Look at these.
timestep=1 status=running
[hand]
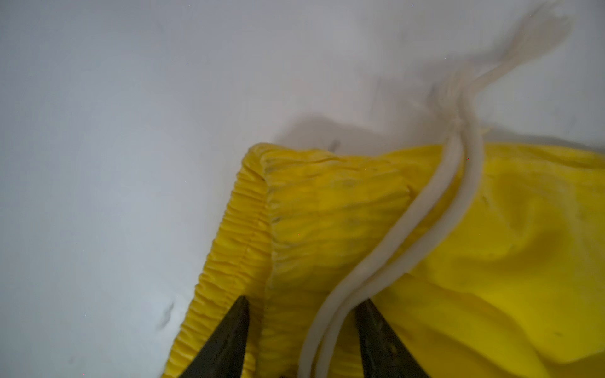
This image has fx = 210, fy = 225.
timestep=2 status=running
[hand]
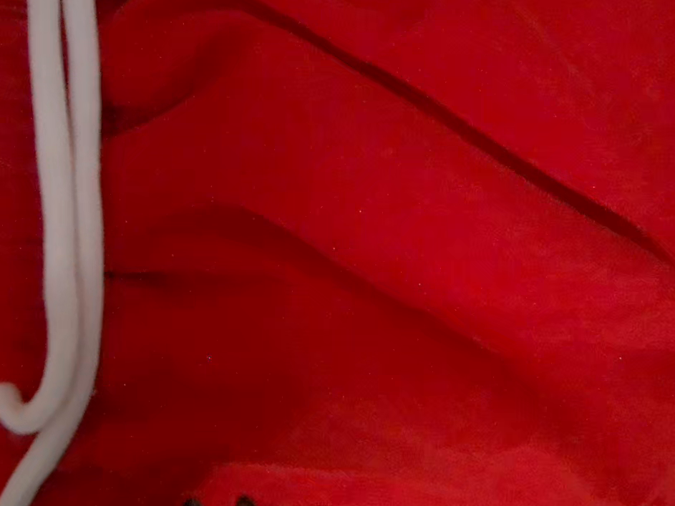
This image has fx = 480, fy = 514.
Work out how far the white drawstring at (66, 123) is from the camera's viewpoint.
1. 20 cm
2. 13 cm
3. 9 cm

3. 9 cm

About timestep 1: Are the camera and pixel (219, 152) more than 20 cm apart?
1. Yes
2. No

2. No

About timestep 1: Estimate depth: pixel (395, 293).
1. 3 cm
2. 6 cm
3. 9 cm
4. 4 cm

3. 9 cm

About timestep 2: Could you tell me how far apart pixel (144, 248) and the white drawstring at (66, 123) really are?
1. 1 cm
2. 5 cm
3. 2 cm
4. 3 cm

4. 3 cm

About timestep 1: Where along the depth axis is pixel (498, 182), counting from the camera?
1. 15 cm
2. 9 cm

2. 9 cm

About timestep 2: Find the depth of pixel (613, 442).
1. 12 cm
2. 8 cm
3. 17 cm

3. 17 cm

